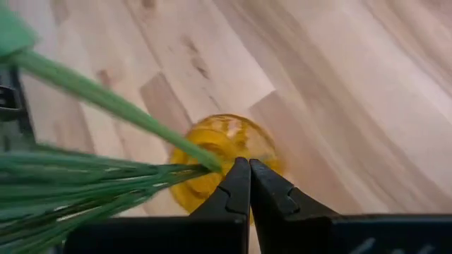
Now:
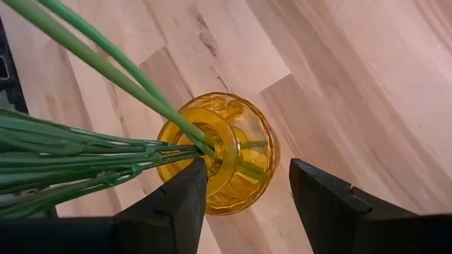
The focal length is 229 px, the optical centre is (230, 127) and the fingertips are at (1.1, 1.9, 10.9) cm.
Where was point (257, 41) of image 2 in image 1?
[244, 62]
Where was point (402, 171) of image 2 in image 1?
[386, 178]
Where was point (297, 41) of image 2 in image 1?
[280, 61]
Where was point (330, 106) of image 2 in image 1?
[313, 117]
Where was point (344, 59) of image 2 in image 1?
[323, 74]
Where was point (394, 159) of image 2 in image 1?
[377, 166]
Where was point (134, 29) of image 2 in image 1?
[133, 59]
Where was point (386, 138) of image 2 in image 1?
[368, 146]
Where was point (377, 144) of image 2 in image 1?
[360, 153]
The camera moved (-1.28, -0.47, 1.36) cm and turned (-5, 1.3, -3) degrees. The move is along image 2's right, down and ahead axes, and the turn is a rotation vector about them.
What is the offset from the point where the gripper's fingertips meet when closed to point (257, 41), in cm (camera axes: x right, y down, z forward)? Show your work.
Match in image 1: (244, 62)
Lens distortion: small
With the camera's turn undone = (244, 62) rotated by (5, -1.3, 3) degrees = (243, 41)
Parallax in x = 243 - 257 = -14 px
Pixels from centre = 243 - 230 = 13 px
Depth = (focal length * move right - pixels from centre * move ahead) / parallax = (229 * (-1.28) - 13 * 1.36) / (-14) = (-293.12 - 17.68) / (-14) = -310.8 / (-14) = 22.2 cm
Right of the camera = (x - centre x) * depth / focal length = (257 - 230) * 22.2 / 229 = 2.6 cm
Down from the camera = (y - centre y) * depth / focal length = (41 - 127) * 22.2 / 229 = -8.3 cm
From the fingertips = (right, down, depth) - fingertips = (2.6, -8.3, 22.2) - (1.1, 1.9, 10.9) = (1.5, -10.2, 11.3) cm
Between the fingers? no
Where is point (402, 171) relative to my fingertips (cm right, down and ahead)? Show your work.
Match in image 1: (386, 178)
Lens distortion: small
With the camera's turn undone = (386, 178) rotated by (5, -1.3, 3) degrees = (374, 164)
Parallax in x = 374 - 402 = -28 px
Pixels from centre = 374 - 230 = 144 px
Depth = (focal length * move right - pixels from centre * move ahead) / parallax = (229 * (-1.28) - 144 * 1.36) / (-28) = (-293.12 - 195.84) / (-28) = -488.96 / (-28) = 17.5 cm
Right of the camera: about 13.3 cm
Down from the camera: about 3.5 cm
From the fingertips = (right, down, depth) - fingertips = (13.3, 3.5, 17.5) - (1.1, 1.9, 10.9) = (12.2, 1.6, 6.6) cm
Between the fingers? no
